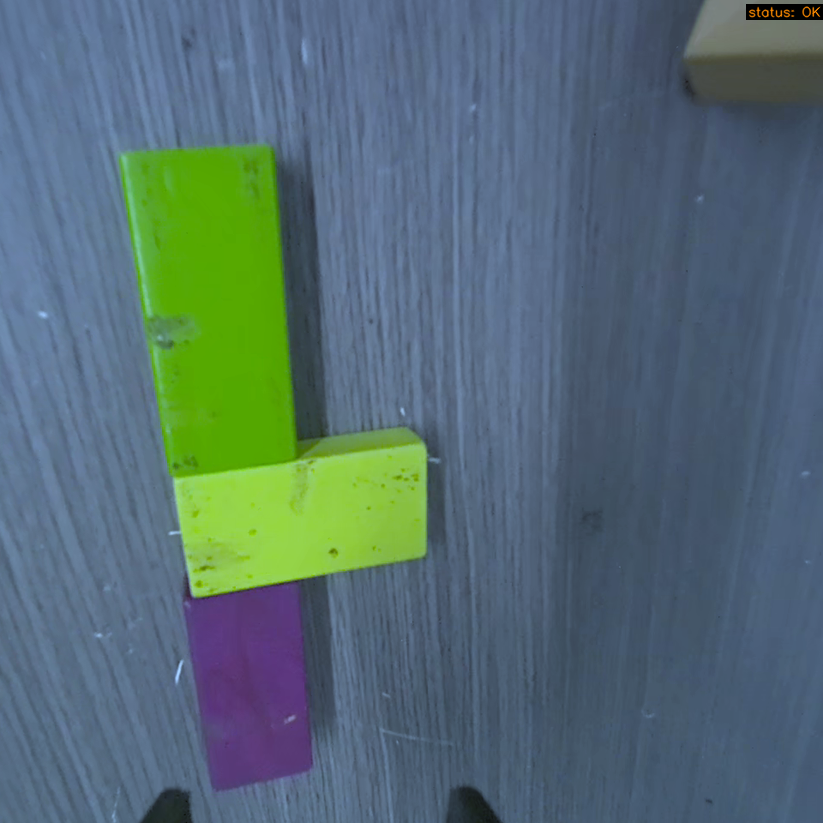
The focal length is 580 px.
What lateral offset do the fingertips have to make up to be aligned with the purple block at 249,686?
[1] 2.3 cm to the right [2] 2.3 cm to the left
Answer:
2
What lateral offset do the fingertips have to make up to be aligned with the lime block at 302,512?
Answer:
0.8 cm to the left
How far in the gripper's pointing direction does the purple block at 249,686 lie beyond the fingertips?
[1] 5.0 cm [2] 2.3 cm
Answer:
1
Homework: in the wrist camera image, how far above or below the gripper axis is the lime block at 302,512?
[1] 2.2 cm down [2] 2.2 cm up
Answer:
2
